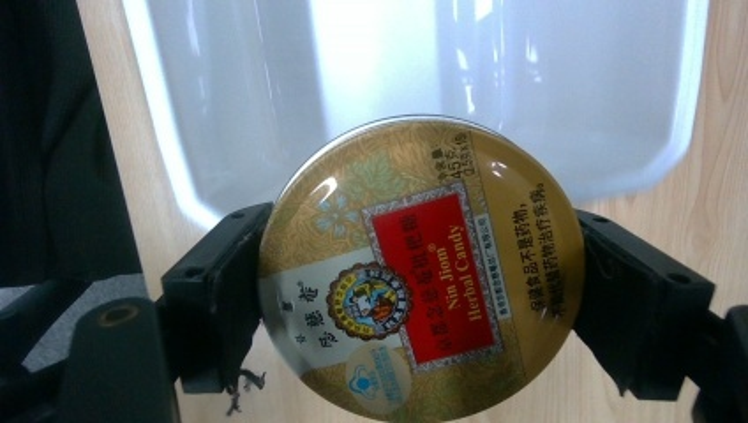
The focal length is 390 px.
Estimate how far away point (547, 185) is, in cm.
7.7
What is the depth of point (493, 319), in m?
0.08
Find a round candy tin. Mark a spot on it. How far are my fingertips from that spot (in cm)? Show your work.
Where the fingertips would meet: at (403, 233), depth ≈ 11.2 cm
Round candy tin: at (422, 251), depth ≈ 7.8 cm
Forward = object depth - fingertip depth = 7.8 - 11.2 = -3.4 cm
Right of the fingertips ≈ 0.1 cm
Down from the fingertips ≈ 0.2 cm
Total distance = sqrt(forward^2 + right^2 + down^2) = sqrt((-3.4)^2 + 0.1^2 + 0.2^2) = 3.4 cm
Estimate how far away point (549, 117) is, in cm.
25.9
